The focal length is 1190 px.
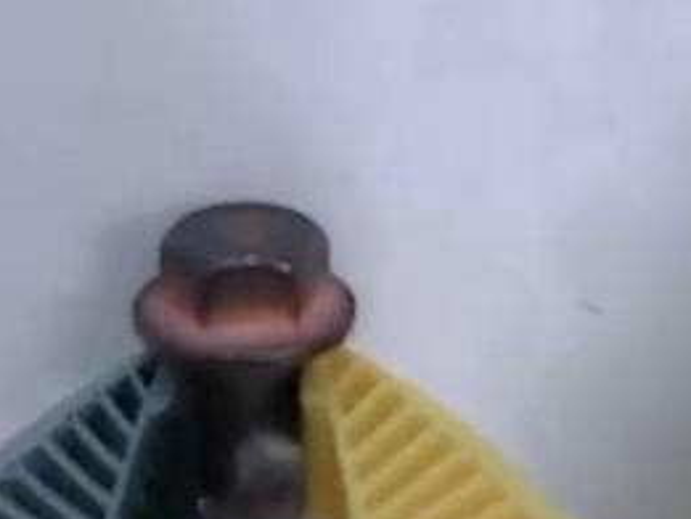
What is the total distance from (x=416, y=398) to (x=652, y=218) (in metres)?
0.031

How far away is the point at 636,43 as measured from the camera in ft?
0.369

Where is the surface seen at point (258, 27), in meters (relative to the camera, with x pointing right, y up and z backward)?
(-0.008, 0.022, -0.111)

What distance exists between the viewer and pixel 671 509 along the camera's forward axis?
0.429 feet

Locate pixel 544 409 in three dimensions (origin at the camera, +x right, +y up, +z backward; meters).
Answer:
(0.020, -0.015, -0.126)

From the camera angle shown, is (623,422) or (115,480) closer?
(115,480)

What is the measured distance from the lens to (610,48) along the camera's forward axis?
112 millimetres

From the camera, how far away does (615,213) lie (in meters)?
0.119

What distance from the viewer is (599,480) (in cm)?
12.9

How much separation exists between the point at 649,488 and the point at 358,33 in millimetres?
58

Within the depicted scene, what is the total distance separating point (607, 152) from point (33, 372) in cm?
6.2

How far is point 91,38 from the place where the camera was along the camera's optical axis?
0.111 meters

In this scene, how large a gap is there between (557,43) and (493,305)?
0.027 metres

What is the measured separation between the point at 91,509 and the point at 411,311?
0.132ft

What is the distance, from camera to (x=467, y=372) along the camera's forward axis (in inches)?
4.90

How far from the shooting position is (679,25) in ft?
0.367

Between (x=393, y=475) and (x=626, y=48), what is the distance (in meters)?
0.045

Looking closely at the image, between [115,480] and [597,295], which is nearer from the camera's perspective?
[115,480]

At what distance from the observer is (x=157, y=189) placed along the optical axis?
0.382ft

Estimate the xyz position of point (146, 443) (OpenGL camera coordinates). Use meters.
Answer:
(-0.017, -0.016, -0.104)
